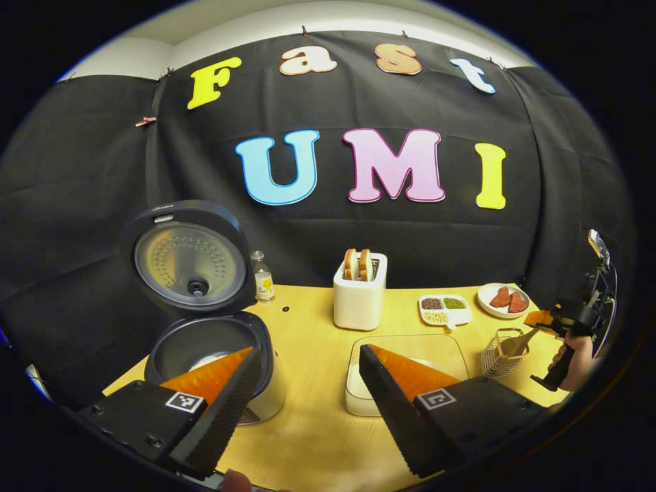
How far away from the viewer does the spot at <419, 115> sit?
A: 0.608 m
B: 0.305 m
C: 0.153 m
A
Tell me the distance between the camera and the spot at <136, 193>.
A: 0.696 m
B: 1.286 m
A
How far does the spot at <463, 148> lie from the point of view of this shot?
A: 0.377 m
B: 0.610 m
B
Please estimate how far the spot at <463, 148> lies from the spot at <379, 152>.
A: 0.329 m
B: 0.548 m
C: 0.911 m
A
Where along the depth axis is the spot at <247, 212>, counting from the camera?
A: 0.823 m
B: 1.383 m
A
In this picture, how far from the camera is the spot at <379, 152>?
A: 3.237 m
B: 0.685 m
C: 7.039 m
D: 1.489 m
B
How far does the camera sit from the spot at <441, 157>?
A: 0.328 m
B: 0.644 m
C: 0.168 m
B
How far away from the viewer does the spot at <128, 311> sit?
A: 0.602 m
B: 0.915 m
A
